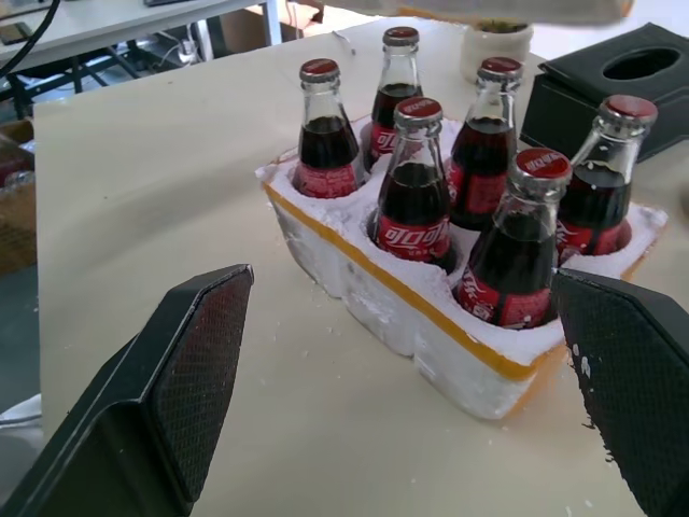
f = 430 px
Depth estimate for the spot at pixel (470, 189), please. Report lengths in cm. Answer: Approximately 30.4 centimeters.
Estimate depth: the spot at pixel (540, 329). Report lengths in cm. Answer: Looks like 23.1 centimeters.
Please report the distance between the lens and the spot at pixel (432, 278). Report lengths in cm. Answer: Its depth is about 25.5 centimeters.
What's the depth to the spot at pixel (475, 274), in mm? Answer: I'd say 236 millimeters.
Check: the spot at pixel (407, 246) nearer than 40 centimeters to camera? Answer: Yes
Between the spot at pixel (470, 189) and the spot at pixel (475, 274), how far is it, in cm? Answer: roughly 9.2 centimeters
